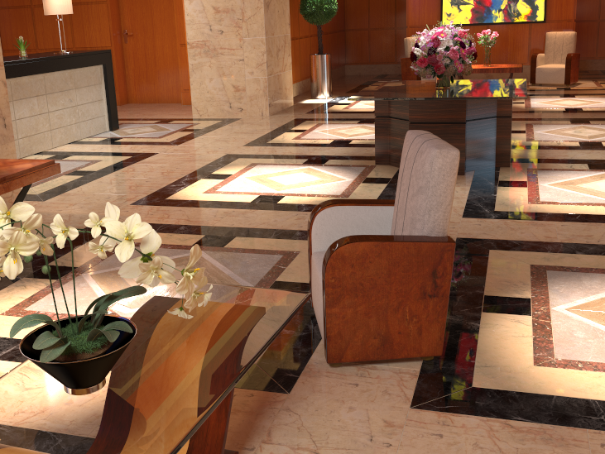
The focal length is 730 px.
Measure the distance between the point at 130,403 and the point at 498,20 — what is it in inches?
544

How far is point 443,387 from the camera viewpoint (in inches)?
122

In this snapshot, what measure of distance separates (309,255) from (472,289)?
1006 mm

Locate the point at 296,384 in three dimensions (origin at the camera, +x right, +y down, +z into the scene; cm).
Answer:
(-3, 68, 316)

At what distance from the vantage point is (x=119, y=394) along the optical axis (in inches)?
84.3

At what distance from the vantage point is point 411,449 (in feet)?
8.80

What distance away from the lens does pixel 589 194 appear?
6035mm

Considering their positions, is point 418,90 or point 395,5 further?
point 395,5

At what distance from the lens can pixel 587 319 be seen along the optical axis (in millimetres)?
3706

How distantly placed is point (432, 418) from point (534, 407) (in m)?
0.41

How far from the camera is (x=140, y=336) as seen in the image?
252 centimetres

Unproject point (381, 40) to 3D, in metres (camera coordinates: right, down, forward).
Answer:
(1.86, -4.43, 17.31)

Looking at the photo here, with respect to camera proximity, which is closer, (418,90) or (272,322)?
(272,322)

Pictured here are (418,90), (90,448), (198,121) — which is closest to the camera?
(90,448)

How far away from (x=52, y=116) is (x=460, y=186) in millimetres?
5414

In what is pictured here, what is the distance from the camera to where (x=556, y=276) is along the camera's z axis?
429cm

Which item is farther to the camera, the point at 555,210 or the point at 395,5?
the point at 395,5

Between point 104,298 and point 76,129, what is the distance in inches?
315

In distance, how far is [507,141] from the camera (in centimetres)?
707

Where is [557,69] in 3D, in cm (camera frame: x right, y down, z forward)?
(466, -290, 1347)

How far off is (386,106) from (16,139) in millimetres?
4403

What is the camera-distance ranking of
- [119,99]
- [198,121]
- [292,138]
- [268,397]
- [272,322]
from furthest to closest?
[119,99] > [198,121] > [292,138] > [268,397] > [272,322]

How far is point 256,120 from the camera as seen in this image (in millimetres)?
10955
